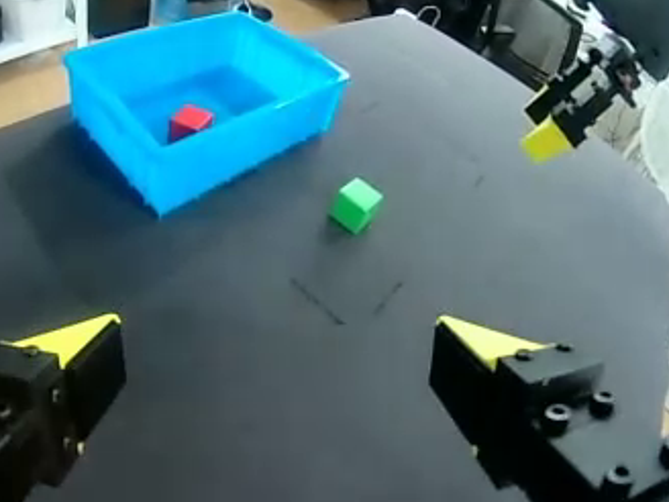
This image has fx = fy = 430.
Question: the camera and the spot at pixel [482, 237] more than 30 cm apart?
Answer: yes

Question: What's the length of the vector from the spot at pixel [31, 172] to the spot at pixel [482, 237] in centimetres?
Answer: About 42.6 cm apart.

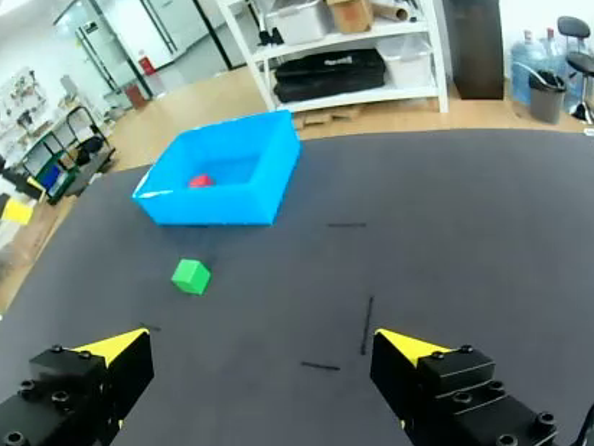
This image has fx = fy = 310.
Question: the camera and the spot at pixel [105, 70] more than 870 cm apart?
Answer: no

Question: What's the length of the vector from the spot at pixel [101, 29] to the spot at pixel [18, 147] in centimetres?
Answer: About 216.9 cm apart.

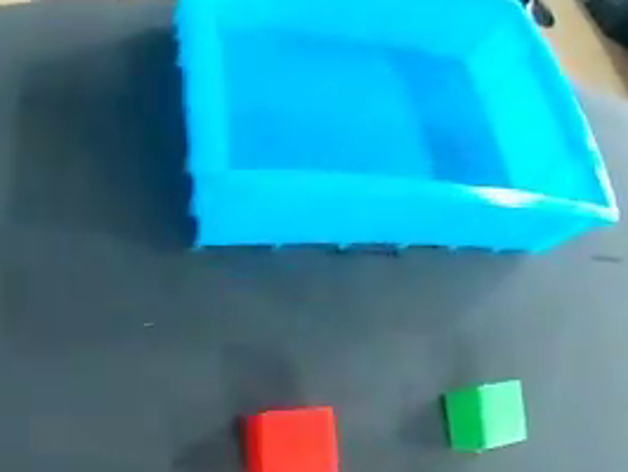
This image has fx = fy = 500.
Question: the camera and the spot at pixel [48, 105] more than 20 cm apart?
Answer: yes

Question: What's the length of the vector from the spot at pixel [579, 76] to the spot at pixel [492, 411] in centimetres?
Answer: About 215.6 cm apart.

